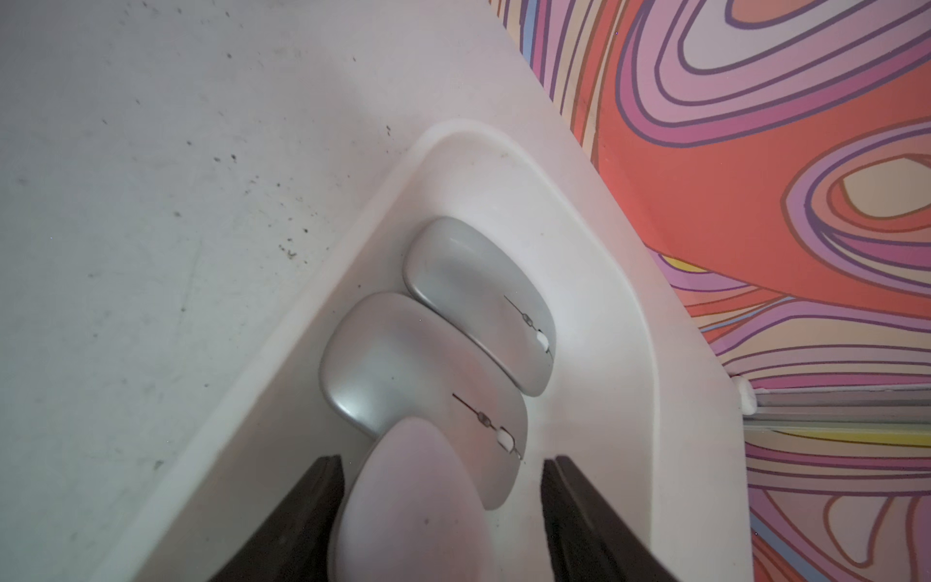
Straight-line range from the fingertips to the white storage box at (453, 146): 11.7 cm.
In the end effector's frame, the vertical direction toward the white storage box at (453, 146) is up.
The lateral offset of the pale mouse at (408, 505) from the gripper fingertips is 1.1 cm to the left.
